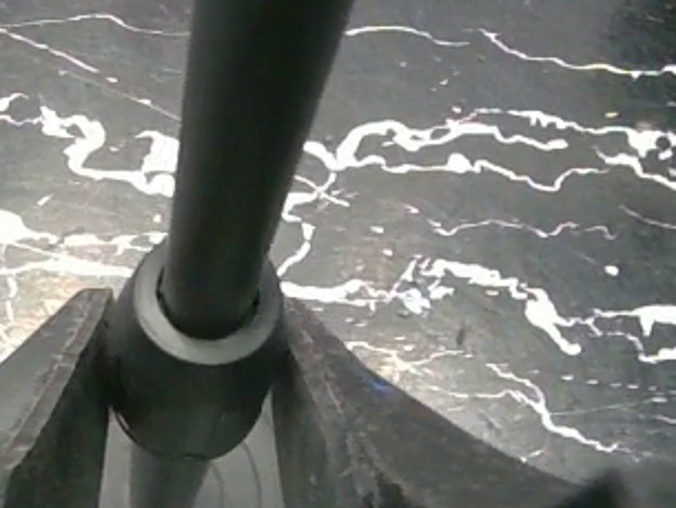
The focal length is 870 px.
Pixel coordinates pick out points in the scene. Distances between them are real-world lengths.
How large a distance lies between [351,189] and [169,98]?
0.069m

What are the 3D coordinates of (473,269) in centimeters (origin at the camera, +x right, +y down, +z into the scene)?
(4.3, 0.5, 29.0)

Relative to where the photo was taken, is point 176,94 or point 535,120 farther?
point 535,120

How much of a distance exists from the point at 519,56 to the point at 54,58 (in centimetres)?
16.9

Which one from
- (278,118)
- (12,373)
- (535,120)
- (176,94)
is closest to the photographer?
(278,118)

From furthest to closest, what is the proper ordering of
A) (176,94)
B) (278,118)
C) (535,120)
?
(535,120)
(176,94)
(278,118)

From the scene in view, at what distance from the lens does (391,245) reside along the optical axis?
0.287 m

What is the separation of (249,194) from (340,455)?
2.8 centimetres

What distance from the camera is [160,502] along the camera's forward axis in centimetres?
17.7

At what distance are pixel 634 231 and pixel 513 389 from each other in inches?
2.91

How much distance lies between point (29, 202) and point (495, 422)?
15.8 cm

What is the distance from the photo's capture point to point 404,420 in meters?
0.093

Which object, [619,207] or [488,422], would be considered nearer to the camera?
[488,422]

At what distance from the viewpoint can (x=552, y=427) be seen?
0.275 m

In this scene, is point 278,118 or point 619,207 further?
point 619,207

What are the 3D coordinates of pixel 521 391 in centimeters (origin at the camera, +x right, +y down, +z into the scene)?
(5.5, 4.1, 27.8)

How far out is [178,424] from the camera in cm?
12.5

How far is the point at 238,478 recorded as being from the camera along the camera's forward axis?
0.220 metres

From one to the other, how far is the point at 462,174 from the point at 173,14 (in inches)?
4.58

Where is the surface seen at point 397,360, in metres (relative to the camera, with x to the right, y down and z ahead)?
(0.017, 0.032, 0.273)

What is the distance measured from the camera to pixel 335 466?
0.093 metres

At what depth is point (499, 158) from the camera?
0.309 m

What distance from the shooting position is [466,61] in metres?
0.323
